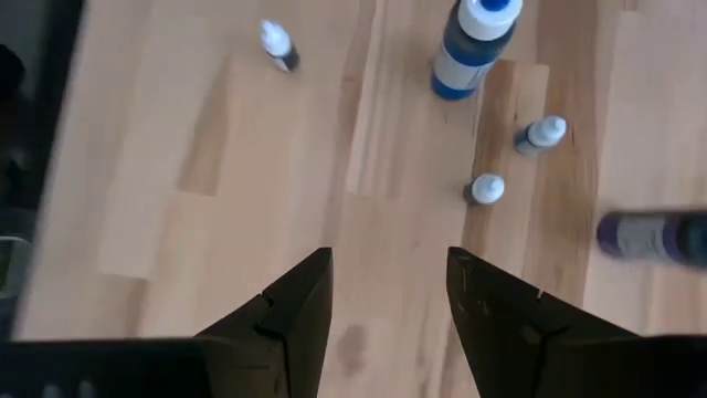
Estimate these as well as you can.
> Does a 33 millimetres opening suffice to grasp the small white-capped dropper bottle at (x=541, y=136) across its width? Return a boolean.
True
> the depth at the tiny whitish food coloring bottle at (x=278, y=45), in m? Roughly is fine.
Roughly 0.23 metres
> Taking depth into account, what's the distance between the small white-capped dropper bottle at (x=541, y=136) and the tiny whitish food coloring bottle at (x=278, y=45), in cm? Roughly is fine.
Roughly 18 centimetres
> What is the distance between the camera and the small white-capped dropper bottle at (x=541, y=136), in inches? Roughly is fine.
Roughly 9 inches
